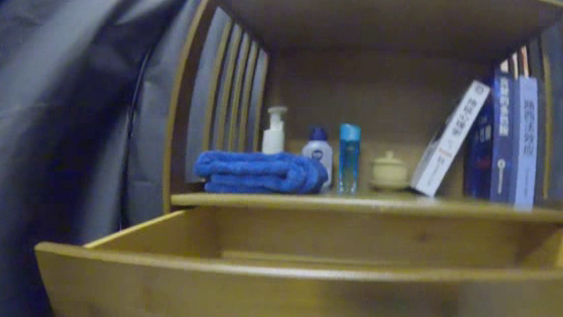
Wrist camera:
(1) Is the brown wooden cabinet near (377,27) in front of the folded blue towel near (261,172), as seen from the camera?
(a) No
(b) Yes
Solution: (a) No
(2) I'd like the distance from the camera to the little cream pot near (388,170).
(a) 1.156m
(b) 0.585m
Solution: (b) 0.585m
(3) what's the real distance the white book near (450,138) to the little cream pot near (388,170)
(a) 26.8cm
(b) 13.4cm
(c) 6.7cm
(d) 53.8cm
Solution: (b) 13.4cm
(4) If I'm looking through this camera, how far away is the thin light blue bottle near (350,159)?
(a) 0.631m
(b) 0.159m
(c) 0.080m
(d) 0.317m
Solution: (a) 0.631m
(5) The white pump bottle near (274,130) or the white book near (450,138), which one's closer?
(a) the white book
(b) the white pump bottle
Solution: (a) the white book
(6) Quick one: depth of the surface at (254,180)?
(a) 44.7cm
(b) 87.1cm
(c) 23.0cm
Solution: (a) 44.7cm
